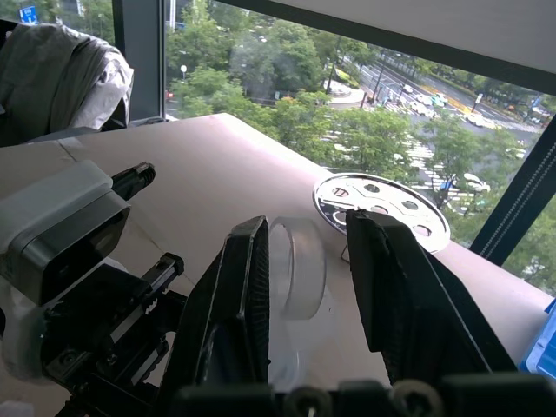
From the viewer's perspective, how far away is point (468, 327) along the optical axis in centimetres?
6.1

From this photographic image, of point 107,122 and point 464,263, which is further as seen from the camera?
point 107,122

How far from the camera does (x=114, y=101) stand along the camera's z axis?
872 millimetres

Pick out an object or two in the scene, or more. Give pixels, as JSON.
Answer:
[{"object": "whitish plunger", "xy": [297, 269]}]

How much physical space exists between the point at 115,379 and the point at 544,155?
769mm

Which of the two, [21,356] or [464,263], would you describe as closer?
[21,356]

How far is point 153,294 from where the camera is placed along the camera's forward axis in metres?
0.172

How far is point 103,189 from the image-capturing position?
13.0 cm

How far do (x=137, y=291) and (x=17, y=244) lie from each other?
0.214 ft

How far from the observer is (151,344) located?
0.177 m

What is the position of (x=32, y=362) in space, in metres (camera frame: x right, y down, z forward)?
(-0.102, 0.065, 0.143)

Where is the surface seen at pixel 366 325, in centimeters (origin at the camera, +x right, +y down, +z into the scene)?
(2.2, 2.7, 7.9)

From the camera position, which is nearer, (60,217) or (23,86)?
(60,217)

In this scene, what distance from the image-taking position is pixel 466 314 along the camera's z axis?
63mm

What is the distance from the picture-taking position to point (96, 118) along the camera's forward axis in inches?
33.72

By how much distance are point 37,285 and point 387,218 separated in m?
0.118

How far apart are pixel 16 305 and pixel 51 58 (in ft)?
3.154

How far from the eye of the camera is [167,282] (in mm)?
186
